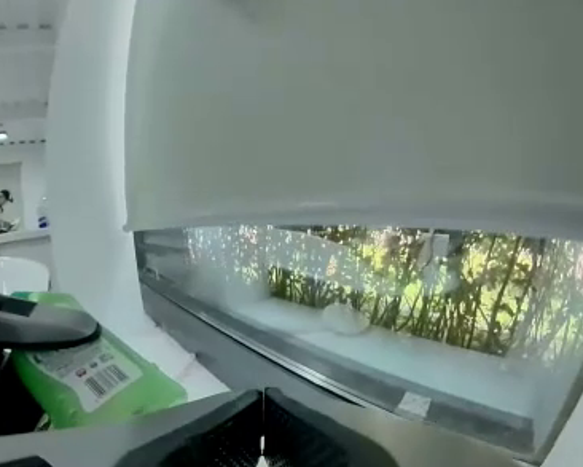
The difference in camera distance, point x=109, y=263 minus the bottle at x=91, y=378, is 41 cm.
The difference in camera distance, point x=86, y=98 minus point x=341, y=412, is 38 cm.
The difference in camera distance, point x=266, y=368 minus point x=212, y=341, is -9 cm.
